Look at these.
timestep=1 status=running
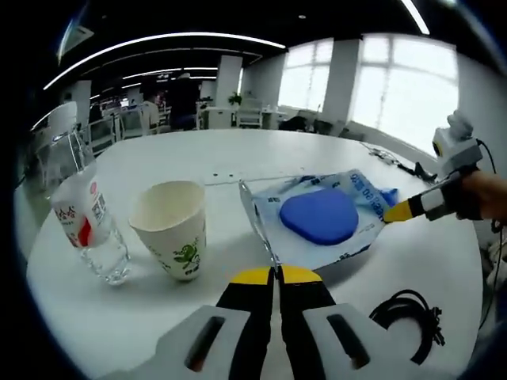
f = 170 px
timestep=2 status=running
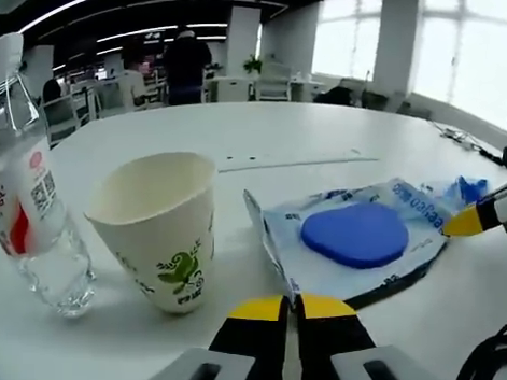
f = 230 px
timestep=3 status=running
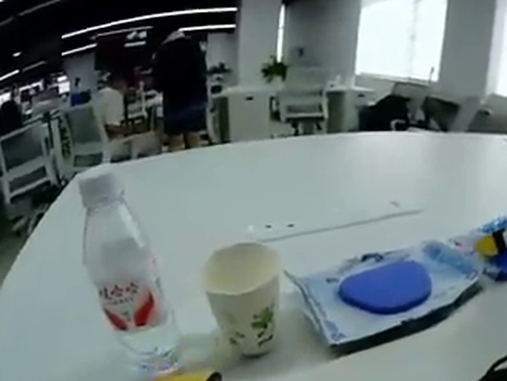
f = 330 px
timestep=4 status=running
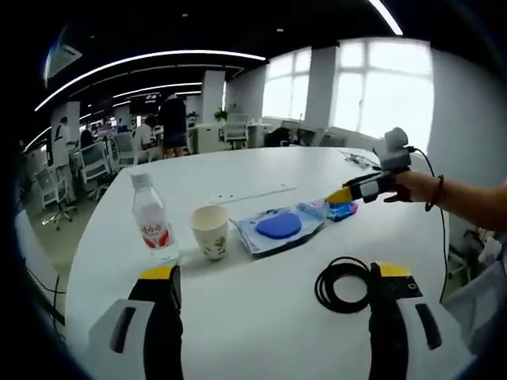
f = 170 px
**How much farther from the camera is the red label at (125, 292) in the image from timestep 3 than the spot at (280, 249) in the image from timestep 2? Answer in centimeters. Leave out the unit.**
4.9

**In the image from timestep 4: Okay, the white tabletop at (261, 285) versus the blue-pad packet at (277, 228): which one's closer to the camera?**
white tabletop

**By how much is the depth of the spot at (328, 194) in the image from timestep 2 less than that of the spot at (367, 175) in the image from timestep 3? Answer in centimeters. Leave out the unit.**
44.5

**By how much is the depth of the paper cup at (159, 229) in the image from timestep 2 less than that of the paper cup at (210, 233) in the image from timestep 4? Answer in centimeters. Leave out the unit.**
15.8

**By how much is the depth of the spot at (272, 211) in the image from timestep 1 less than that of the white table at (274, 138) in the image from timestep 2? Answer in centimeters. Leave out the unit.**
24.7

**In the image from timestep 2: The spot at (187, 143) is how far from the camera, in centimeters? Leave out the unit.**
39.5

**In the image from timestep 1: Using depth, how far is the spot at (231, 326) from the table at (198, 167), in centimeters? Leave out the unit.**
37.3

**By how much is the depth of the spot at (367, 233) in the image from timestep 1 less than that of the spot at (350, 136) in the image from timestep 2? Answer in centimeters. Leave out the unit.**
30.5

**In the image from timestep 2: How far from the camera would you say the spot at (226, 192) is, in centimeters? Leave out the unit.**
25.3

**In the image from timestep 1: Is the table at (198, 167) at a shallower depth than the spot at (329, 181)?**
No

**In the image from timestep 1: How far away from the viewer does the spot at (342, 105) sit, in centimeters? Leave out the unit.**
238.8

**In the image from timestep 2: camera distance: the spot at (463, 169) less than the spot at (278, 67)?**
Yes

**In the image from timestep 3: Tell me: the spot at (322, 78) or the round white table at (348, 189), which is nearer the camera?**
round white table at (348, 189)

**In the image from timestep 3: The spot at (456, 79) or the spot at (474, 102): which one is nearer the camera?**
spot at (474, 102)

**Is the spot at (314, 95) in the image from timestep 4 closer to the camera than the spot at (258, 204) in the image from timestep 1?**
No

